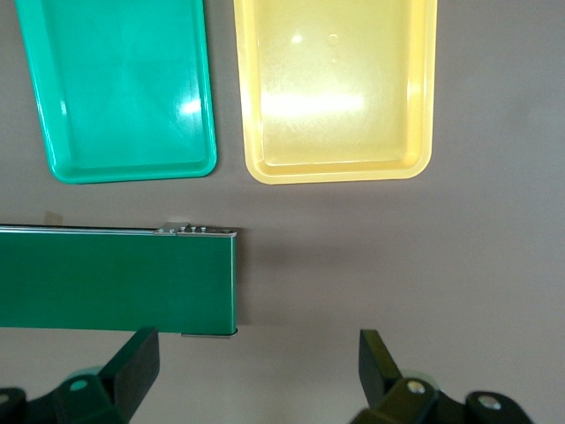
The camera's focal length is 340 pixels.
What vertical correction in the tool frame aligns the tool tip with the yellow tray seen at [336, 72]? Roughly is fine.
Up 22 cm.
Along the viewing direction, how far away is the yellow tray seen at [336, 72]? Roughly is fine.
About 48 cm.
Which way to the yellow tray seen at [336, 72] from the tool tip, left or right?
Right.
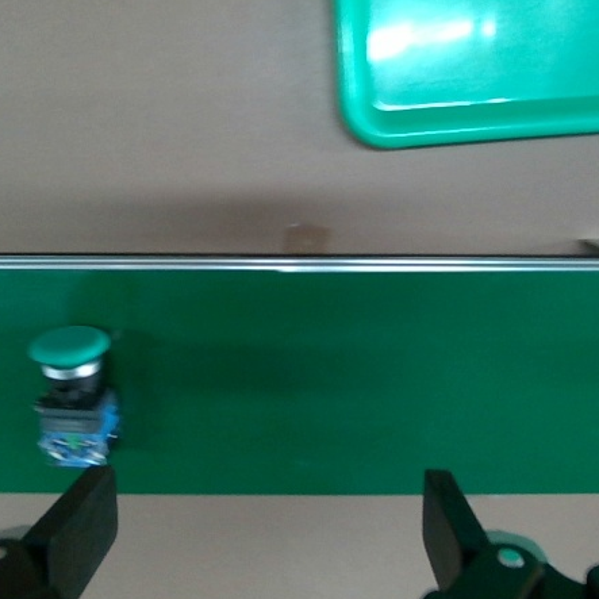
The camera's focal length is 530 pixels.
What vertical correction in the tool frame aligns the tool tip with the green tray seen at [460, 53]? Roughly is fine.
Up 19 cm.
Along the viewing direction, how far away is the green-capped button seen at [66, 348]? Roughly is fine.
About 28 cm.
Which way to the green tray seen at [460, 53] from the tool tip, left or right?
Right.
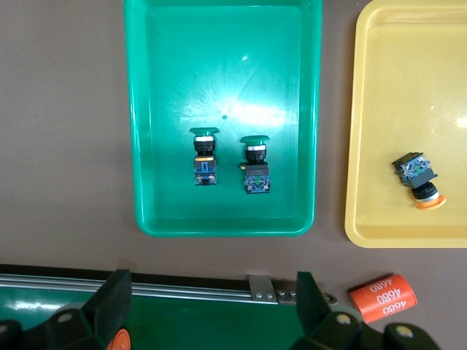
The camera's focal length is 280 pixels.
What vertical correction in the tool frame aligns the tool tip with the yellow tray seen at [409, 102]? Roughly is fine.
Up 14 cm.
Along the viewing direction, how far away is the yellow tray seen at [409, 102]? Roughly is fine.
About 40 cm.
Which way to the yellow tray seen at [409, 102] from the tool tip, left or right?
Right.
